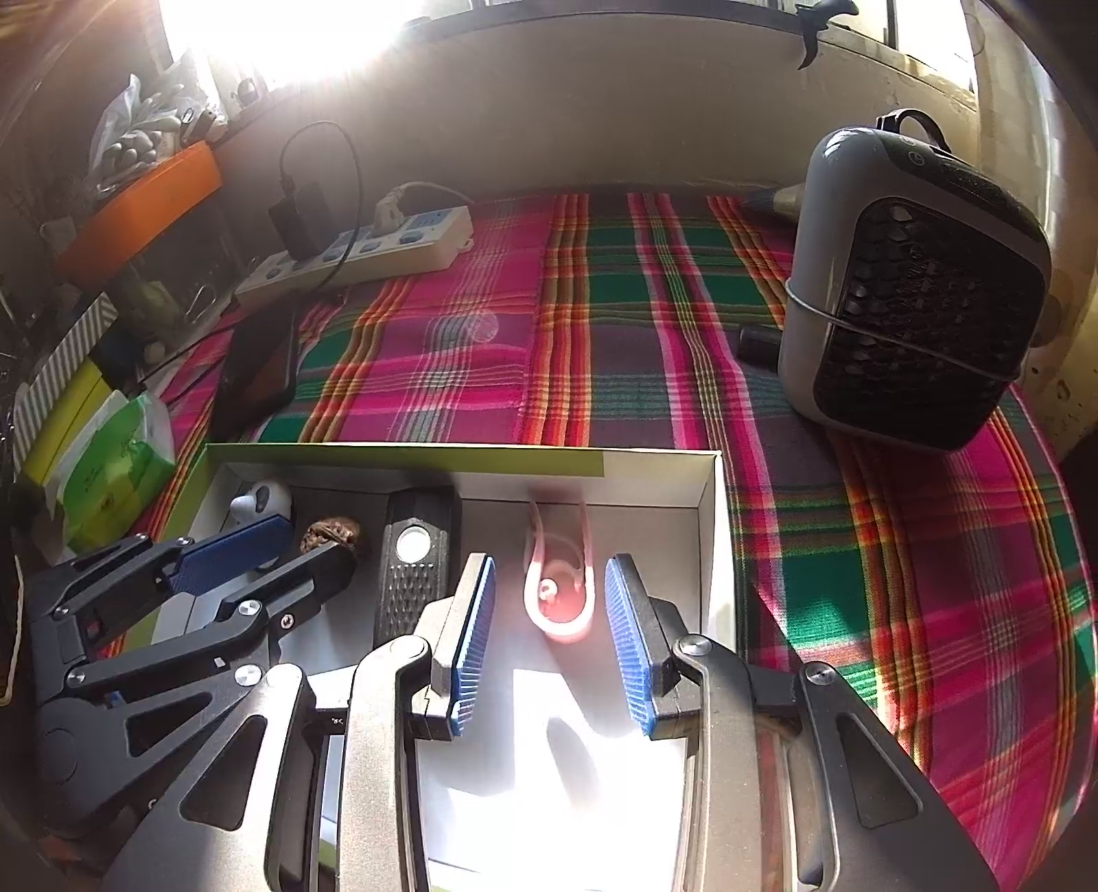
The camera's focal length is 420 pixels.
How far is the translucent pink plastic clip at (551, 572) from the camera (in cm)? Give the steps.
True span ~ 2.1 cm
Opposite edges: (526, 571), (593, 574)
Span in the image = sqrt((593 - 526)**2 + (574 - 571)**2) = 67 px
Distance = focal length * true span / span in the image = 420 * 2.1 / 67 = 13.2 cm
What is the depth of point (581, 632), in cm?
12.5
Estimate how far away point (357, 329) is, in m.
0.259
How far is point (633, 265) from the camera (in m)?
0.259
